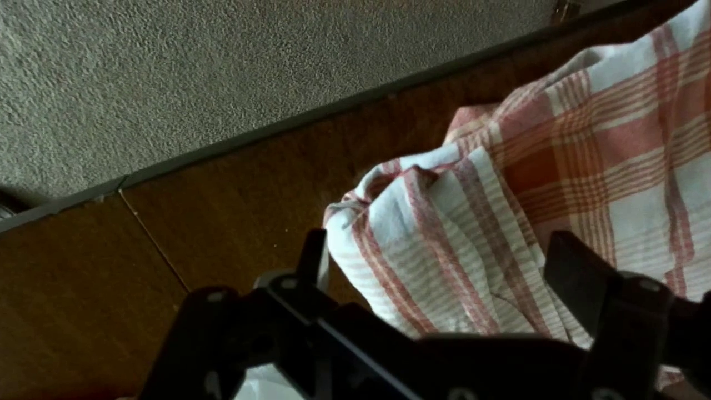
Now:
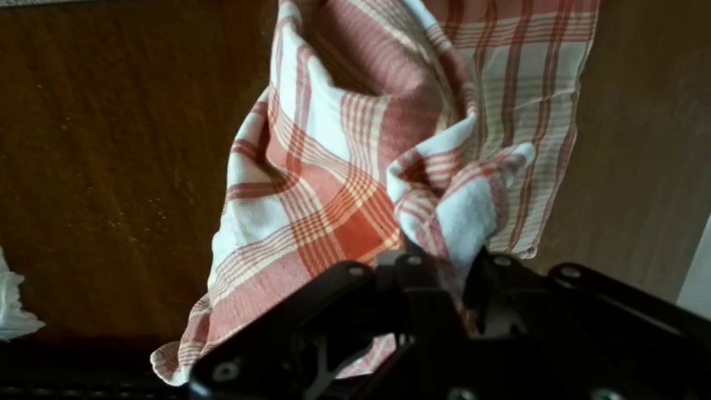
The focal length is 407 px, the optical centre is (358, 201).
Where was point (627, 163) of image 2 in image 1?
out of view
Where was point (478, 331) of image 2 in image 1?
on the gripper
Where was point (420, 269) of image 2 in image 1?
on the gripper
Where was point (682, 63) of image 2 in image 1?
out of view
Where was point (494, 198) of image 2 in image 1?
moved
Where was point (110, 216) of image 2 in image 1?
hidden
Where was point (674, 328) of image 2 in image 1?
on the gripper
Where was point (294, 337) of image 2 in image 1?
on the gripper
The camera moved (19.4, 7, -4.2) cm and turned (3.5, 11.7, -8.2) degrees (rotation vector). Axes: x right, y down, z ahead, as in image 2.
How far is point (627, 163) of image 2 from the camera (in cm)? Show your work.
In image 1: out of view, so can't triangulate
Depth by eye ~ 40.7 cm
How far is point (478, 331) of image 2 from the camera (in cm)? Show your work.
In image 1: it moves with the camera, so can't triangulate
Depth by eye ~ 13.0 cm
